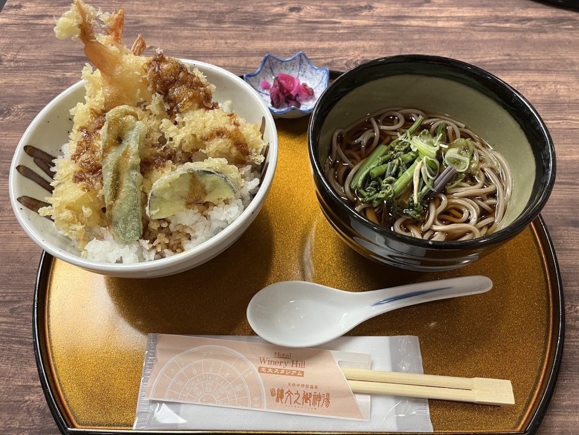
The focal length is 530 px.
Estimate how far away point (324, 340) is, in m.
0.310
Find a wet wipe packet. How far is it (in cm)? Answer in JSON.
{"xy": [272, 385], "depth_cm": 30.1}
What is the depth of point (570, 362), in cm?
32.2
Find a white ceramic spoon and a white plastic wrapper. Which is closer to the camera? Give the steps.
White ceramic spoon: at (339, 307), depth ≈ 32.5 cm
White plastic wrapper: at (265, 422), depth ≈ 29.2 cm
Compare the depths: 29.2 < 32.5
Closer to the camera: white plastic wrapper
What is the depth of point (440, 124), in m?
0.354
